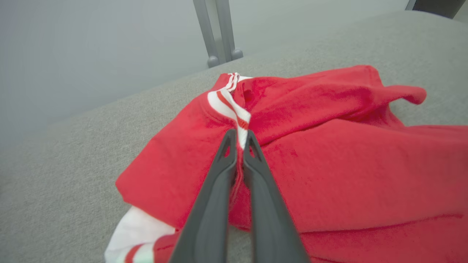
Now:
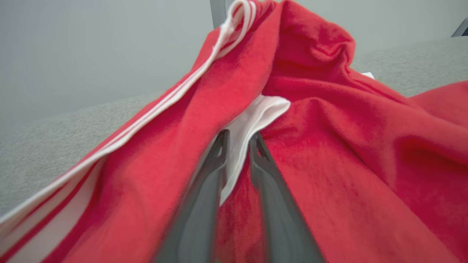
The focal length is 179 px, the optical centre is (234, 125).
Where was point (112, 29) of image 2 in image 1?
[122, 46]
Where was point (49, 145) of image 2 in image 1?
[117, 113]
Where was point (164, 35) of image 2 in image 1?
[161, 46]
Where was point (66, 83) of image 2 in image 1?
[89, 94]
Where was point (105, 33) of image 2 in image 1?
[117, 50]
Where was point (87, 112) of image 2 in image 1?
[130, 96]
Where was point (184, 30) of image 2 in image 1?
[175, 39]
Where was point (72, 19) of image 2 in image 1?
[92, 43]
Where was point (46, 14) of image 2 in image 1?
[72, 42]
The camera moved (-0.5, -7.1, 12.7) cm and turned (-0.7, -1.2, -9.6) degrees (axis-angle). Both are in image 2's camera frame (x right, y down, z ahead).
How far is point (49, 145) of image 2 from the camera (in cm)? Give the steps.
Match in image 1: (117, 113)
Lens distortion: too large to triangulate
Estimated depth ~ 15.4 cm
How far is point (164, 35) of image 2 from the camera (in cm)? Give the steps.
Match in image 1: (161, 46)
Lens distortion: small
With the camera's turn undone = (161, 46) rotated by (0.7, 1.2, 9.6) degrees = (179, 33)
Disparity in x = 179 - 164 = 15 px
Pixels from centre = 179 - 234 = -55 px
Depth = (focal length * move right - pixels from centre * move ahead) / disparity = (179 * (-0.5) - (-55) * 12.7) / 15 = (-89.5 - (-698.5)) / 15 = 609 / 15 = 40.6 cm
